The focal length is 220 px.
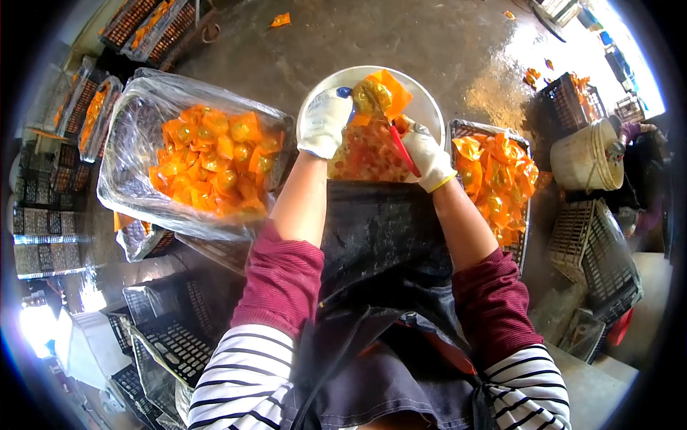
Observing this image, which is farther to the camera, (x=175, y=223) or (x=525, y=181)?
(x=525, y=181)

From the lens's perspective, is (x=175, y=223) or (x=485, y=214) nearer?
(x=175, y=223)

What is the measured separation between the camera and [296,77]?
0.805 m

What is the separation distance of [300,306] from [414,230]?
0.702 feet

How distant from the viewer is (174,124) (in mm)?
445

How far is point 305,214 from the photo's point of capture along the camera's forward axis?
0.925 ft

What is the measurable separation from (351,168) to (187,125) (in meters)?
0.488

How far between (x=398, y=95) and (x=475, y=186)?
336mm

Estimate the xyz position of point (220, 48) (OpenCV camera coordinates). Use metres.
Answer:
(-0.748, -0.962, 0.896)

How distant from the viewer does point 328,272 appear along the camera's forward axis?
0.361 meters

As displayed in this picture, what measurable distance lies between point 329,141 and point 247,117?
0.287 meters

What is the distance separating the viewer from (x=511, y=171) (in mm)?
488

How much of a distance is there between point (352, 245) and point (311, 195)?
113 millimetres

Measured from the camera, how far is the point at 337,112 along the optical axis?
30.5 centimetres

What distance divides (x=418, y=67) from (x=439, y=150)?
70.2 cm

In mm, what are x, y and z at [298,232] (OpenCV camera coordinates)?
(-59, 31, 280)

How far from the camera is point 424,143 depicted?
0.318 meters

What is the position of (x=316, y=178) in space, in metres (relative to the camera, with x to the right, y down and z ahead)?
(-0.038, -0.041, 0.294)

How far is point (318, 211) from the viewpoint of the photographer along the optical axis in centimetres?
29.7

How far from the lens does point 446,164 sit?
31.2cm
